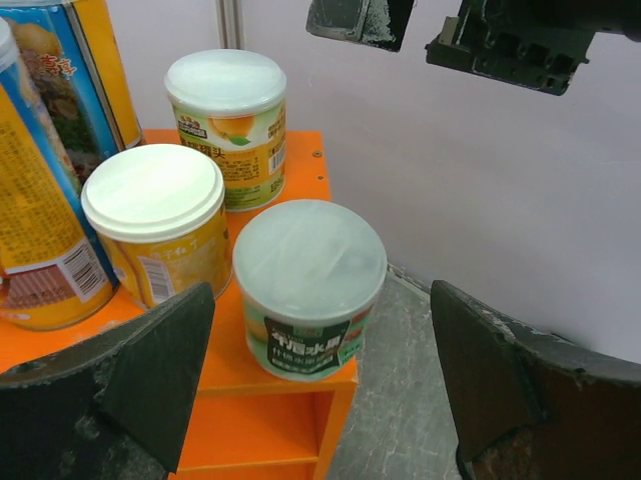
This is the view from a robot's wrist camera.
**Question:** real length of the green-labelled can near x=308, y=300? Use a full sentence.
**Answer:** A ruler laid along the green-labelled can near x=308, y=300 would read about 90 mm.

**Question:** Determine the physical width of the green-labelled can near x=308, y=300. Use a full sentence.
**Answer:** Side to side, the width of the green-labelled can near x=308, y=300 is about 57 mm.

**Question:** Tell me the distance from the viewpoint to the yellow can near x=160, y=240. Use a full sentence.
**Answer:** The distance from the camera to the yellow can near x=160, y=240 comes out to 176 mm.

**Question:** Length of the straight line joining the yellow can near x=160, y=240 and the green-labelled can near x=308, y=300? Use a full sentence.
**Answer:** The 3D distance between the yellow can near x=160, y=240 and the green-labelled can near x=308, y=300 comes to 75 mm.

